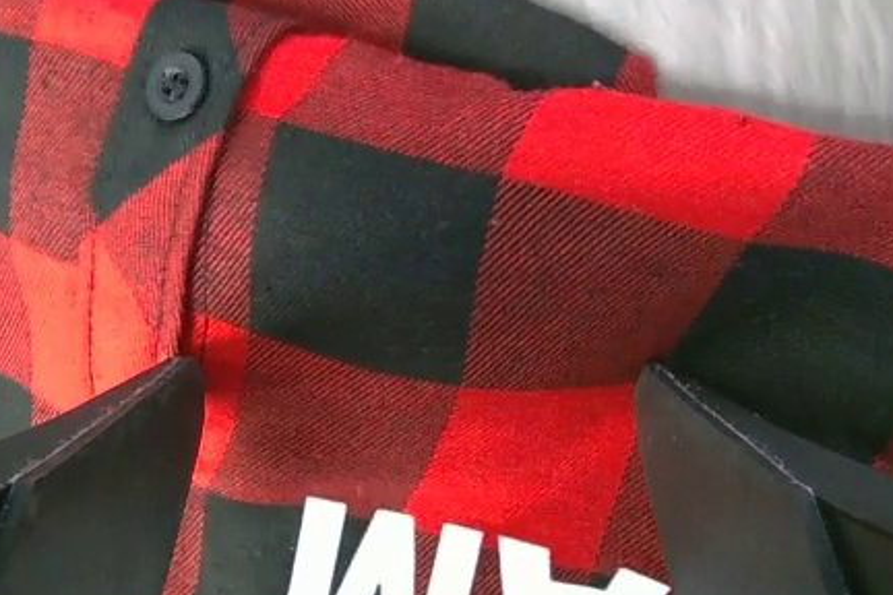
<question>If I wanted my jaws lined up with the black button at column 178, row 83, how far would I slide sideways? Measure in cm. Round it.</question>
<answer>That's 4 centimeters to the left.</answer>
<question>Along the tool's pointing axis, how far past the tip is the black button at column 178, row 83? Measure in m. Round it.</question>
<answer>0.03 meters along the approach axis.</answer>
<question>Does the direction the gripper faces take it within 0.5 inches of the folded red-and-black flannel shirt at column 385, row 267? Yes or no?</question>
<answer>no</answer>
